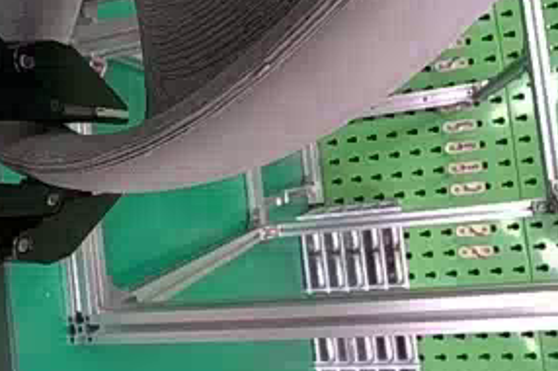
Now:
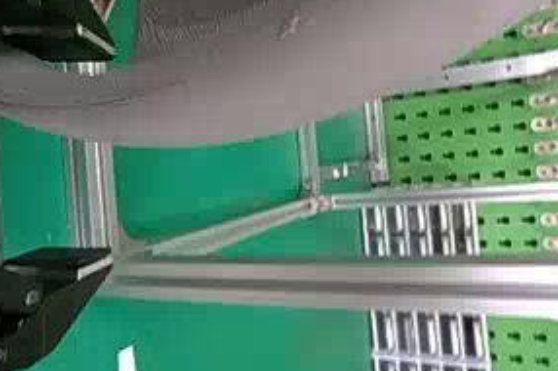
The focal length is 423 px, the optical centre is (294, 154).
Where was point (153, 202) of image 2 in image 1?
[131, 250]
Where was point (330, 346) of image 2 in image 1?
[280, 364]
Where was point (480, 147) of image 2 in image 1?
[403, 169]
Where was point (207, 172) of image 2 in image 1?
[173, 216]
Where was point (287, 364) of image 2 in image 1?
out of view
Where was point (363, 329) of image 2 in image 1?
[307, 343]
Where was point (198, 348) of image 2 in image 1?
out of view
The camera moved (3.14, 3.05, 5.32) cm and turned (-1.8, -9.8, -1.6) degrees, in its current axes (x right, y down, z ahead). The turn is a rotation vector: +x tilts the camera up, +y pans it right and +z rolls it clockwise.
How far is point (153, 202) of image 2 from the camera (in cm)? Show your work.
In image 1: (131, 250)
Lens distortion: small
Corrected for the turn = (131, 250) rotated by (1.8, 9.8, 1.6) degrees = (208, 228)
Disparity in x = 208 - 153 = 55 px
Pixels from centre = 208 - 294 = -86 px
Depth = (focal length * move right - pixels from centre * move ahead) / disparity = (423 * 3.14 - (-86) * 5.32) / 55 = (1328.22 - (-457.52)) / 55 = 1785.74 / 55 = 32.5 cm
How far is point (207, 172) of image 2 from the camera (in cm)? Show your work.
In image 1: (173, 216)
Lens distortion: small
Corrected for the turn = (173, 216) rotated by (1.8, 9.8, 1.6) degrees = (247, 198)
Disparity in x = 247 - 207 = 40 px
Pixels from centre = 247 - 294 = -47 px
Depth = (focal length * move right - pixels from centre * move ahead) / disparity = (423 * 3.14 - (-47) * 5.32) / 40 = (1328.22 - (-250.04)) / 40 = 1578.26 / 40 = 39.5 cm
